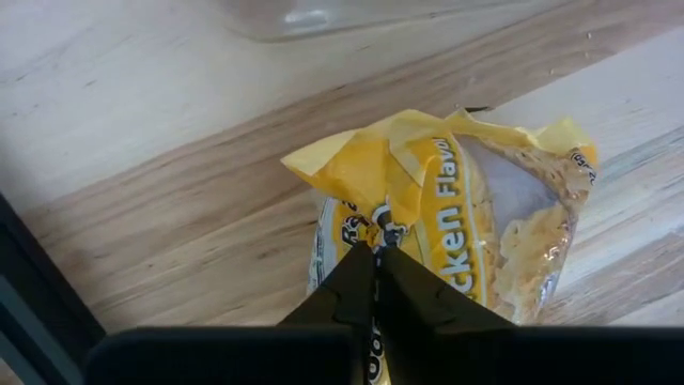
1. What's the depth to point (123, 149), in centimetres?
That's 12.6 cm.
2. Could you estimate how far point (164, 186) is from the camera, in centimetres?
About 13.2 cm from the camera.
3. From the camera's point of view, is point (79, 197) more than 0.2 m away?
no
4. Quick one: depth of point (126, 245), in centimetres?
Its depth is about 13.5 cm.
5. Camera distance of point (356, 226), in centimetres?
Close to 10.6 cm.
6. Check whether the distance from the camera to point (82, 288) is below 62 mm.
no
